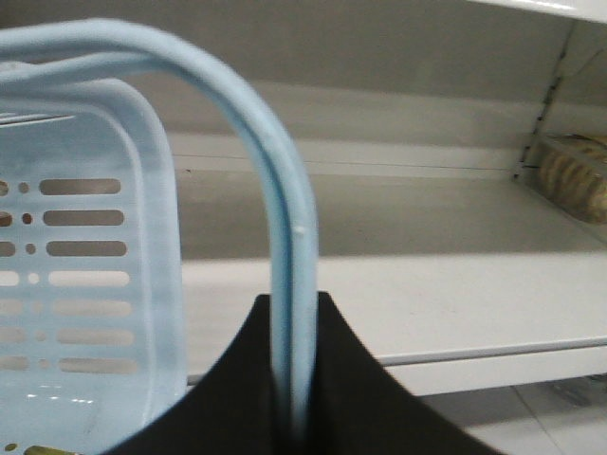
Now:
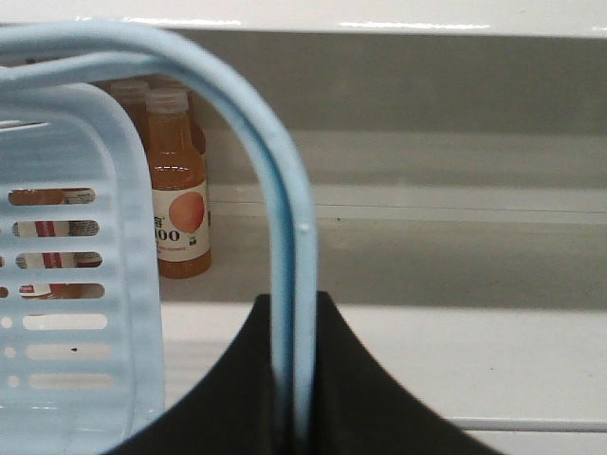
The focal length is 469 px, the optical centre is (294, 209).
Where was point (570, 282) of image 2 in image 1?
[400, 230]
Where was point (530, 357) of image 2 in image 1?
[362, 300]
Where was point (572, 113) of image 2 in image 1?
[410, 73]
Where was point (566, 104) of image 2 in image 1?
[406, 64]
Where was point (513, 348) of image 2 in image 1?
[348, 292]
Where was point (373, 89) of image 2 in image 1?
[224, 33]
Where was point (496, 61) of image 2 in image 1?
[345, 15]
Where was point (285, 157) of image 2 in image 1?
moved
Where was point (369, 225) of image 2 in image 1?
[222, 177]
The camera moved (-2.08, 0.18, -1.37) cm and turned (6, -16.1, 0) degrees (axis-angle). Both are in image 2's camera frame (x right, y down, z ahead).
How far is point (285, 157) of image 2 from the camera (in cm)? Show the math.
In image 1: it moved, so can't triangulate
Depth by eye ≈ 9.4 cm
